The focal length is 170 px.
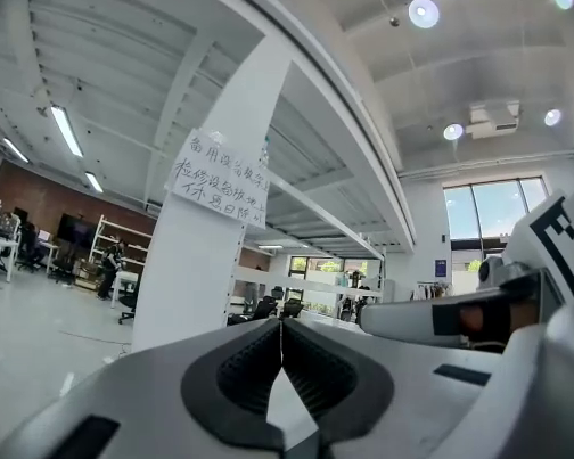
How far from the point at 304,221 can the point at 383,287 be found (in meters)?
1.448

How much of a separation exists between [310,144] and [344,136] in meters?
0.577

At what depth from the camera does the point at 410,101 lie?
3.304 m

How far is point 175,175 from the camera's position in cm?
35.5

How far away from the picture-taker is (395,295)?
14.180 ft

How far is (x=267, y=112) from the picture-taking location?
62.2cm

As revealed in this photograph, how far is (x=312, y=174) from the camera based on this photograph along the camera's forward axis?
2.392 meters

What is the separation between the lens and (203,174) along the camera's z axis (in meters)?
0.413

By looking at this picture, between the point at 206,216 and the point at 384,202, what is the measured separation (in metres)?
2.425

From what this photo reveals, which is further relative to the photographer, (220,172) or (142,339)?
(220,172)

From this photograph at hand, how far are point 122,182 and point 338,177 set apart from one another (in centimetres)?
463.0

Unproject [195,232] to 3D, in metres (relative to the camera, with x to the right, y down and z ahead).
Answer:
(-0.232, 0.008, 0.403)

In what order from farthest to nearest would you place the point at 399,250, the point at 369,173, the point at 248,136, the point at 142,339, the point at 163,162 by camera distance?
the point at 399,250 → the point at 163,162 → the point at 369,173 → the point at 248,136 → the point at 142,339

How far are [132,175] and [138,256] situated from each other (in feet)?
7.061

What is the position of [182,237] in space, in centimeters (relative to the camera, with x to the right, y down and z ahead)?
(-25.4, 1.8, 37.9)

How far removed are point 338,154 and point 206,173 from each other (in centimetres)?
148.0

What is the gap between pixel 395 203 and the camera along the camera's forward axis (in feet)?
8.256

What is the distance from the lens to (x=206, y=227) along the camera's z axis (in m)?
0.426

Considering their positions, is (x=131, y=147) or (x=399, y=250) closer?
(x=131, y=147)

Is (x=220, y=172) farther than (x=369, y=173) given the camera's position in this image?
No

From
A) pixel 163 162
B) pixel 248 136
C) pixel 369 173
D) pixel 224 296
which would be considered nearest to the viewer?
pixel 224 296

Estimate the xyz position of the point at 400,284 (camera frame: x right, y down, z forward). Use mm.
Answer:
(3306, 1564, 4376)

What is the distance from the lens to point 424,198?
4682 millimetres
